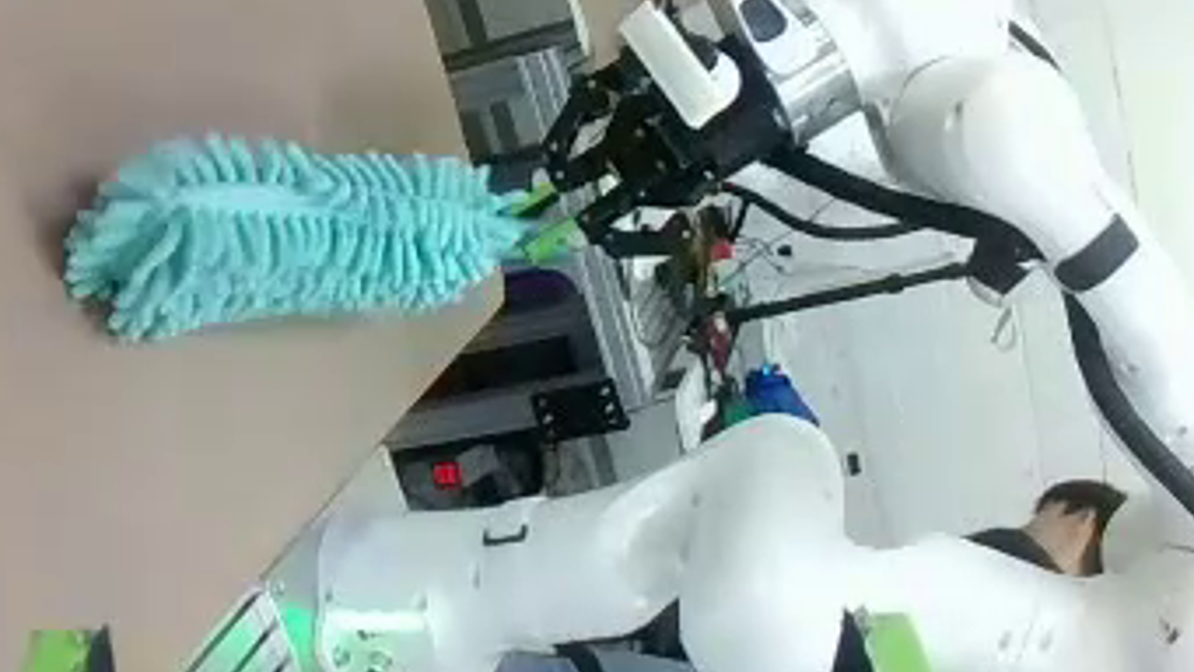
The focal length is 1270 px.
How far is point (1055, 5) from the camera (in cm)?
285.7
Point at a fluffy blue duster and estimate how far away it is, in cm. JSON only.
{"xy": [218, 225], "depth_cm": 57.2}
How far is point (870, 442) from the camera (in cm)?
338.5
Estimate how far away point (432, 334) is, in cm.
90.6
